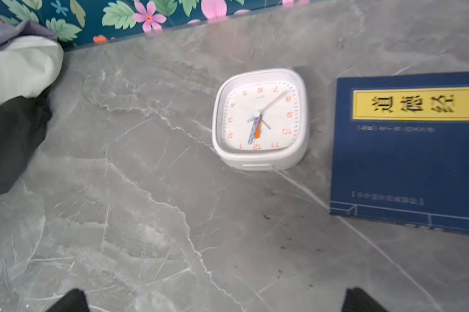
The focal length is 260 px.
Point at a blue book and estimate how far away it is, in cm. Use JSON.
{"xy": [452, 153], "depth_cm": 20.1}
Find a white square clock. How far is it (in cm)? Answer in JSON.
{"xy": [261, 117], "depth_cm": 24.5}
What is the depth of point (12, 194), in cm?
37.7
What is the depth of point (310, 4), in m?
0.346
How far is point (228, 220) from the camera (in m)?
0.250
